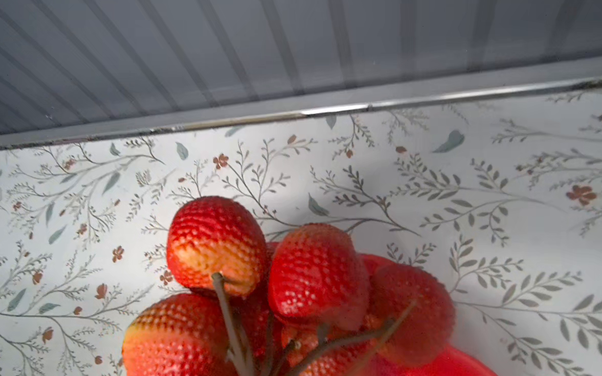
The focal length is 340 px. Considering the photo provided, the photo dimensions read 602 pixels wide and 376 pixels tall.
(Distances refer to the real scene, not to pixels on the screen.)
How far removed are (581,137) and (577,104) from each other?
0.027 m

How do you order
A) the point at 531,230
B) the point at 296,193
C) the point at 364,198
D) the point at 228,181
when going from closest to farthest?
the point at 531,230
the point at 364,198
the point at 296,193
the point at 228,181

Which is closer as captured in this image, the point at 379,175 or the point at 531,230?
the point at 531,230

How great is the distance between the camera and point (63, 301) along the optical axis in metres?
0.341

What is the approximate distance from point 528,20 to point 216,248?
31.6 centimetres

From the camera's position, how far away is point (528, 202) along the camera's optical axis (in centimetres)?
26.5

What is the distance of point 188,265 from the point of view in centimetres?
10.8

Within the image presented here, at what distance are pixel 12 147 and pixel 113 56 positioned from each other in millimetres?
280

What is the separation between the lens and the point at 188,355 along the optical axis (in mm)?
96

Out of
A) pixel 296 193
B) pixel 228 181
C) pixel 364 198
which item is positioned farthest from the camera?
pixel 228 181

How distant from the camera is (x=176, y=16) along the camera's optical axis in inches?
13.04

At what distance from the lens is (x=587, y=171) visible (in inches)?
10.42

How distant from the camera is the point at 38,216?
410mm

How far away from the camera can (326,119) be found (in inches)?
13.73

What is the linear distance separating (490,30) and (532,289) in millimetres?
199

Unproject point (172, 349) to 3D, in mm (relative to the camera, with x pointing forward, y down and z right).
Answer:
(96, 45, -39)

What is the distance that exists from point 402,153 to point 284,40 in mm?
151

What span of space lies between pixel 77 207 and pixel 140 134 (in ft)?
0.372

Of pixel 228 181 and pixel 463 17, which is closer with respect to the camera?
pixel 463 17

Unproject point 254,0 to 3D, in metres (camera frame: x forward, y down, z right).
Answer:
(0.311, -0.151, -0.043)

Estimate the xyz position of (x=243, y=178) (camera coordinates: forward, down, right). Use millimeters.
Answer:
(346, -8, -61)

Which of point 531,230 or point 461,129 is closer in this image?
point 531,230

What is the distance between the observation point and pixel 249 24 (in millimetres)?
331
